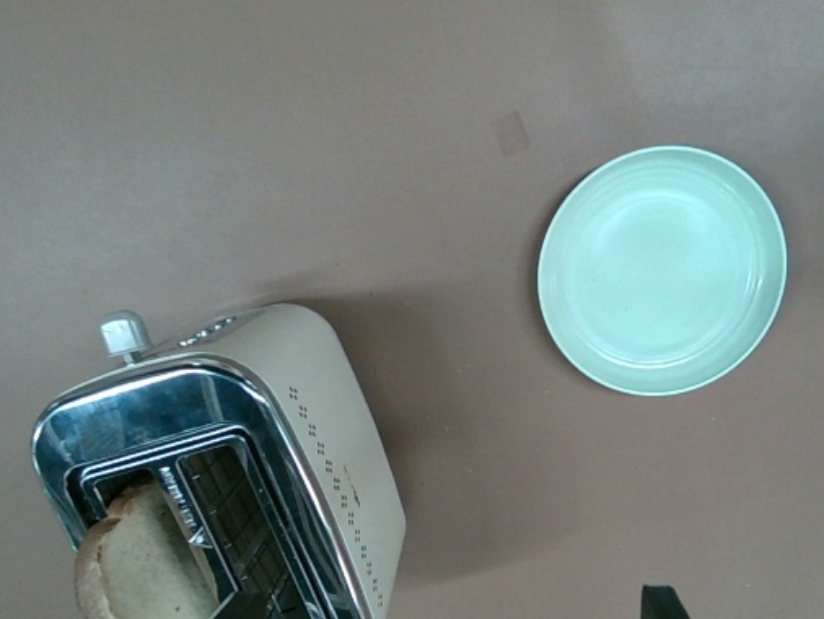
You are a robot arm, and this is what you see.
**Do you know how wide the plate seen at (661, 271) is?**
About 0.200 metres.

**What is the depth value of the bread seen at (147, 600)?**
About 0.360 metres.

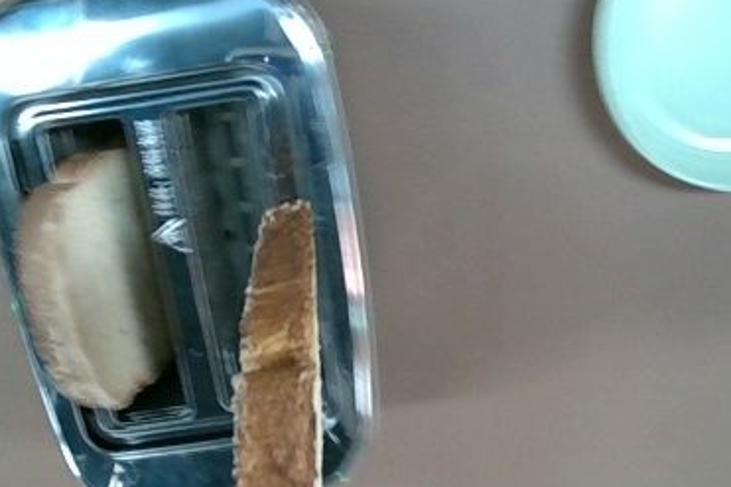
**What is the depth value of the toasted slice seen at (85, 261)?**
About 0.302 metres.

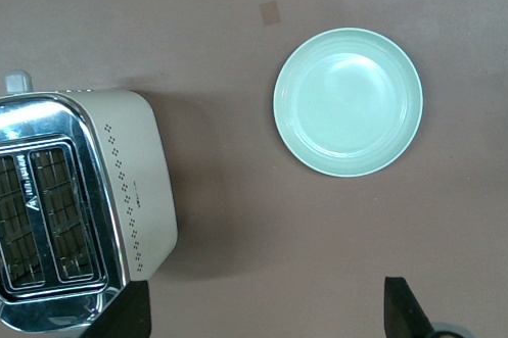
**What is the depth value of the toaster?**
About 0.419 metres.

